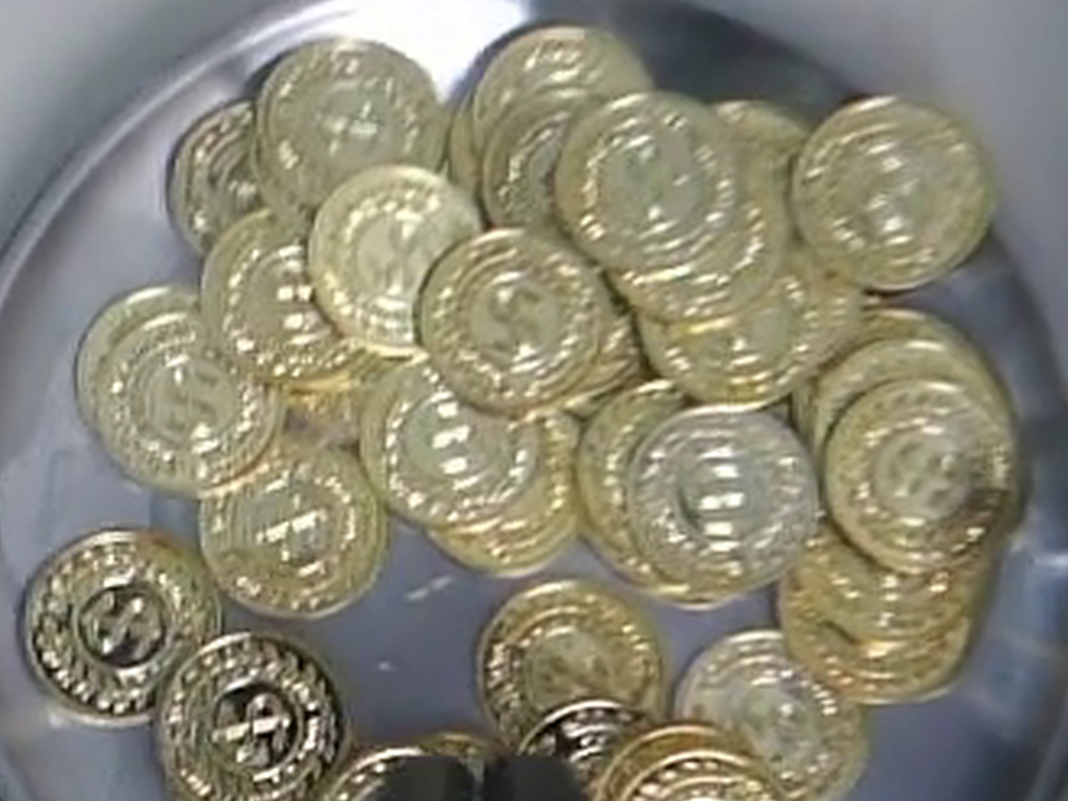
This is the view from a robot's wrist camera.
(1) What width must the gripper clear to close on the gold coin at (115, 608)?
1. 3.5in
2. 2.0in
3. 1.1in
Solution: 3.
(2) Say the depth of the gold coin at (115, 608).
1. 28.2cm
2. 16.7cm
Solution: 1.
